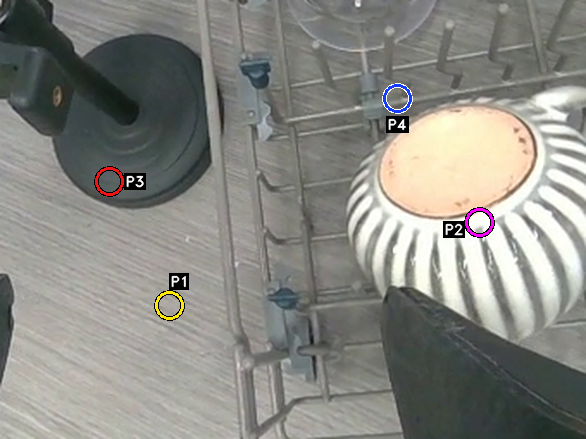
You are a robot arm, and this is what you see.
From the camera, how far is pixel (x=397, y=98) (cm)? 38.7 cm
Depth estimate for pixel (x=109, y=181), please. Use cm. 40.4 cm
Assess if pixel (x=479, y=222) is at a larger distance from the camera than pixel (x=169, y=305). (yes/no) No
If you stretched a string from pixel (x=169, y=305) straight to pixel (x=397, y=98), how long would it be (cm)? 17.9 cm
